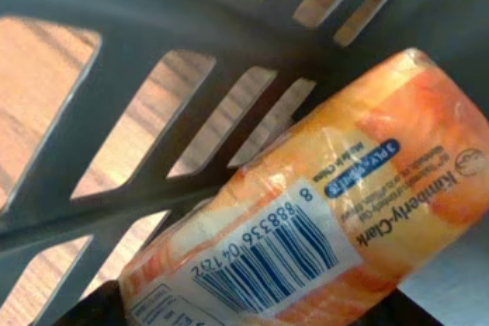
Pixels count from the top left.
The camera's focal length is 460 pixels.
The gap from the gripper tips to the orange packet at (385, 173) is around 4.6 cm.
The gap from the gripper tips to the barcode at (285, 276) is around 2.6 cm.
